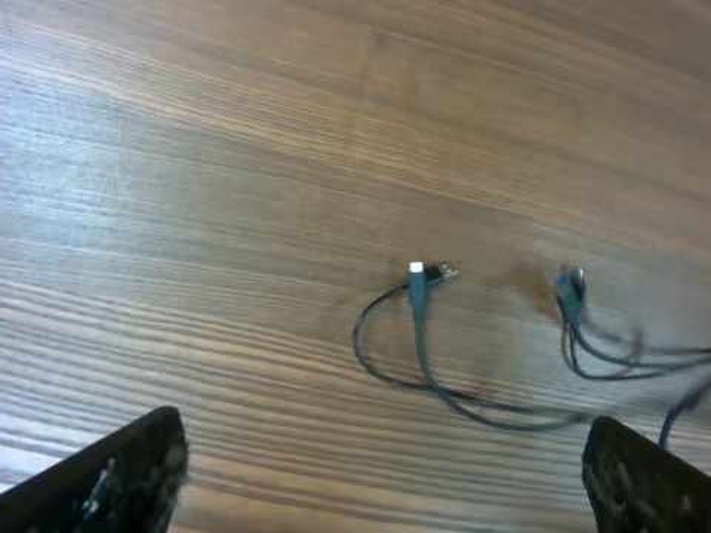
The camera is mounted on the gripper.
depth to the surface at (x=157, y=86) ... 0.320 m
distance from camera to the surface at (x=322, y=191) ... 0.336 m
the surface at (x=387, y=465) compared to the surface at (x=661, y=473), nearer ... The surface at (x=661, y=473)
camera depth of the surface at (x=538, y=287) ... 0.361 m
